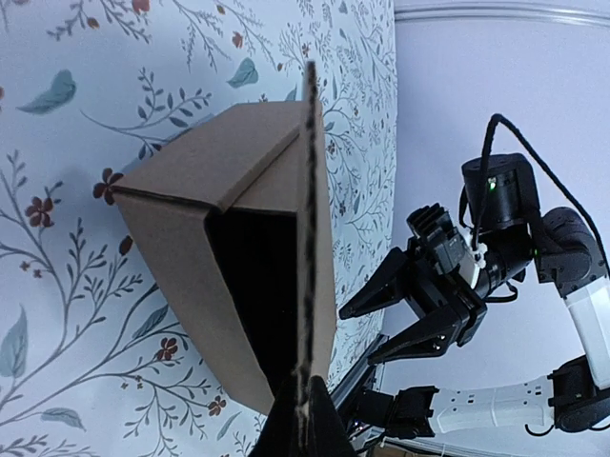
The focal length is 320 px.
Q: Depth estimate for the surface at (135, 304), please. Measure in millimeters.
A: I'd estimate 146 mm.
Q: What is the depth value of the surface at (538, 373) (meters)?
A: It's 0.542 m away.
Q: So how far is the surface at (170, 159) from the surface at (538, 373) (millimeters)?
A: They're about 806 mm apart.
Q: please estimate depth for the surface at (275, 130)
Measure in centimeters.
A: About 14.1 cm.
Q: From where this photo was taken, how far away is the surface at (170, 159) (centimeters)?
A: 13.6 cm or so.
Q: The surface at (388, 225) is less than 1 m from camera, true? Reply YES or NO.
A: YES.
